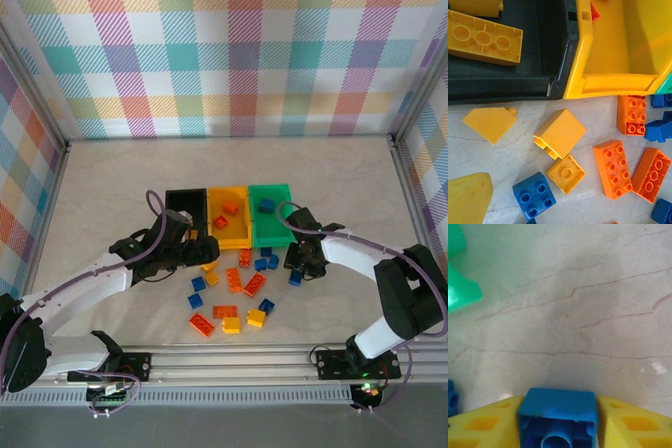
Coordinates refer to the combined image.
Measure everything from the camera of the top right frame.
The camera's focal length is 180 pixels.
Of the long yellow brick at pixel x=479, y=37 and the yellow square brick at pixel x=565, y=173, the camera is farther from the yellow square brick.
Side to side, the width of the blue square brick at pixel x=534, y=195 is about 3.1 cm.
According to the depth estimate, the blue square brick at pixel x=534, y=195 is 17.3 cm from the camera.
